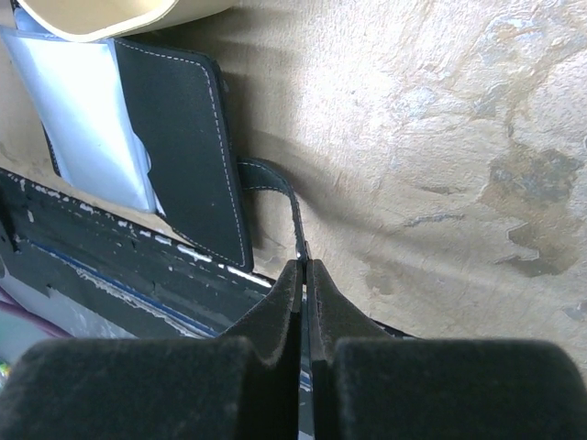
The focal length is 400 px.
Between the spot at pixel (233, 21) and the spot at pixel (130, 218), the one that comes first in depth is the spot at pixel (233, 21).
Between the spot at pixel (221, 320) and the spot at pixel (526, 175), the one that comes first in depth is the spot at pixel (526, 175).
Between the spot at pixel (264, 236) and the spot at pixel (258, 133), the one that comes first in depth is the spot at pixel (258, 133).
